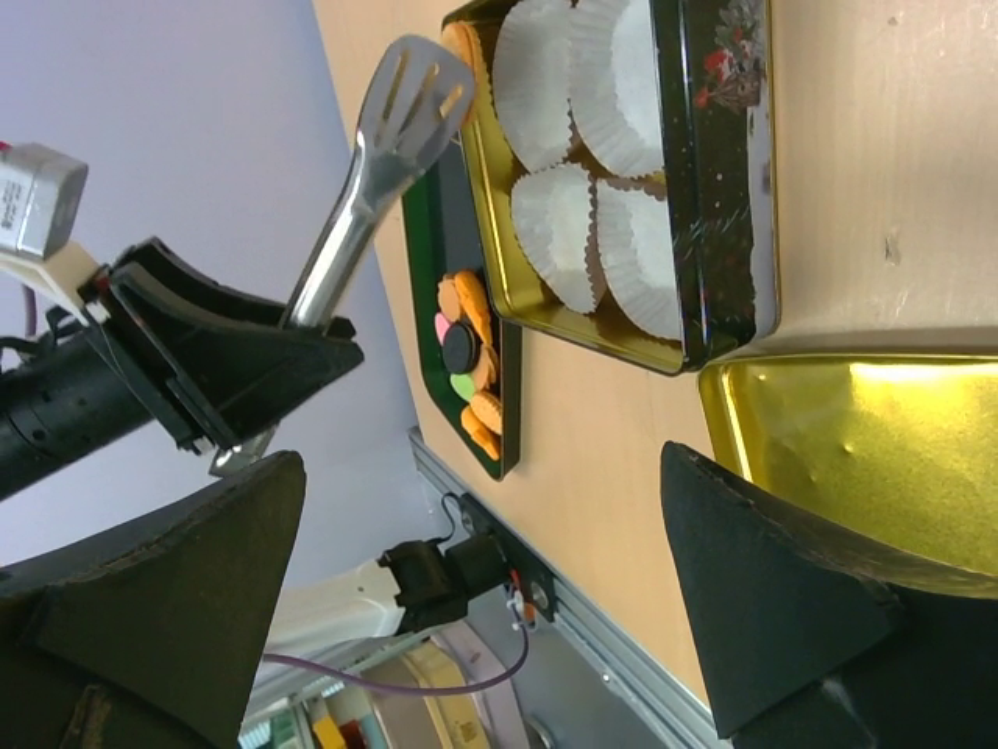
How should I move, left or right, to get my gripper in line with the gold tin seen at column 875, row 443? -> right
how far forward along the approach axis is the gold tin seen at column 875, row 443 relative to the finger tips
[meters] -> 0.055
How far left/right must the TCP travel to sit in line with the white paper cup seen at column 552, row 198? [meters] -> right 0.036
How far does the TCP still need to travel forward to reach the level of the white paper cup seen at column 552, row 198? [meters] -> 0.234
